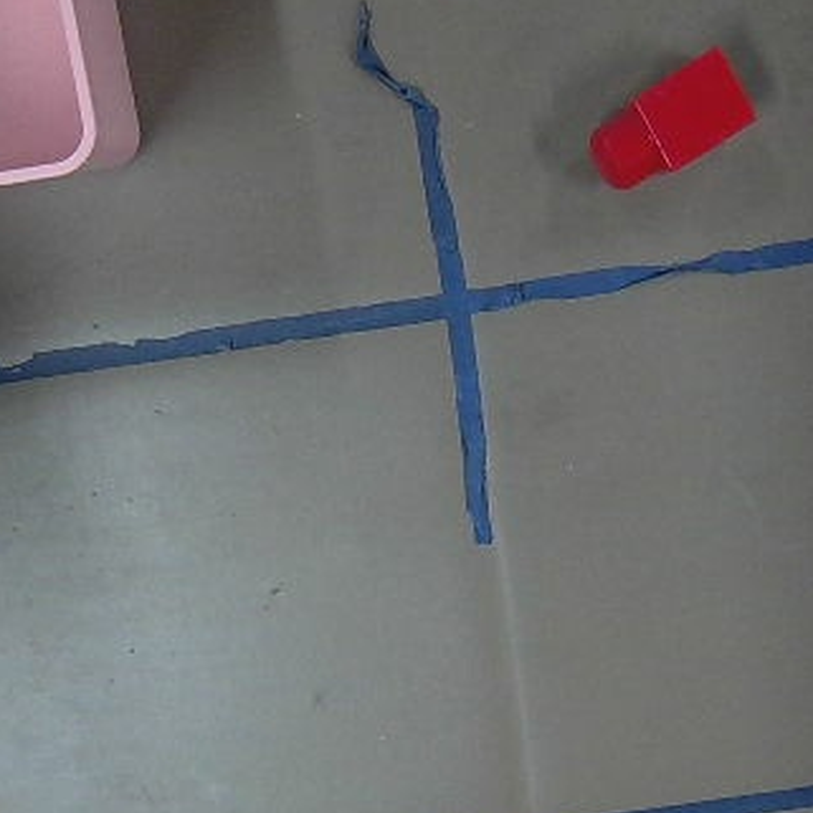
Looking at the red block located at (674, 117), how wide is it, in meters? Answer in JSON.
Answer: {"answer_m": 0.032}
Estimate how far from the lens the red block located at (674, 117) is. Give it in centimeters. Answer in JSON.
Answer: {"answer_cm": 43.6}
